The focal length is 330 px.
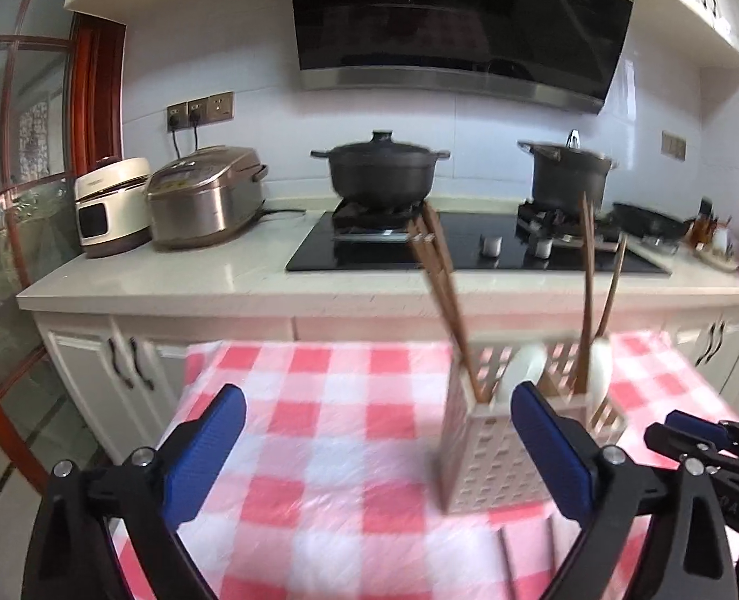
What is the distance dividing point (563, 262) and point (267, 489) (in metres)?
0.59

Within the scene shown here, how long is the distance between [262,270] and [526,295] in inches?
16.48

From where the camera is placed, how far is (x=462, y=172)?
93.2 centimetres

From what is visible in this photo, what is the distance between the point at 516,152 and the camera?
35.20 inches

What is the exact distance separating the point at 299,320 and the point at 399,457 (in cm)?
26.0

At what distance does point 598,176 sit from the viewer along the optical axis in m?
0.58

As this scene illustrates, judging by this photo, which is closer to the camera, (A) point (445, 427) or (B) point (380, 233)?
(A) point (445, 427)

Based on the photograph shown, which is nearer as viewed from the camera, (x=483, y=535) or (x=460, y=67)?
(x=483, y=535)

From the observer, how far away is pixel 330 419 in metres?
0.37

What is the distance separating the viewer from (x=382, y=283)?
475 millimetres

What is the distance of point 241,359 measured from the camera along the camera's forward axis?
47.1 centimetres

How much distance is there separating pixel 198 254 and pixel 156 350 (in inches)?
8.62

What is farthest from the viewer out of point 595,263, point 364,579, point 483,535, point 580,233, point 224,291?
point 580,233

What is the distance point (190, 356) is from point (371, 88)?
2.760ft

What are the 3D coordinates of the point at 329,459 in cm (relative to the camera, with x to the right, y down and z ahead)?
(-4.2, 16.4, 31.3)

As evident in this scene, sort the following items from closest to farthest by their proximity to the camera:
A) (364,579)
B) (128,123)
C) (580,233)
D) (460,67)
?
(364,579) < (580,233) < (460,67) < (128,123)

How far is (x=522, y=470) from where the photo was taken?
21.0 centimetres

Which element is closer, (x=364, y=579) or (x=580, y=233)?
(x=364, y=579)

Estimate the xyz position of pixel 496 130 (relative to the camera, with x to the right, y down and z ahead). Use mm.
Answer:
(387, -518, 868)

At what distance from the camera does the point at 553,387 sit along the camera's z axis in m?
0.21

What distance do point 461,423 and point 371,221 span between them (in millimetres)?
505

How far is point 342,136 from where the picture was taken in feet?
2.93

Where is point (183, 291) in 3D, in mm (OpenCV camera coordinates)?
(-295, -13, 469)
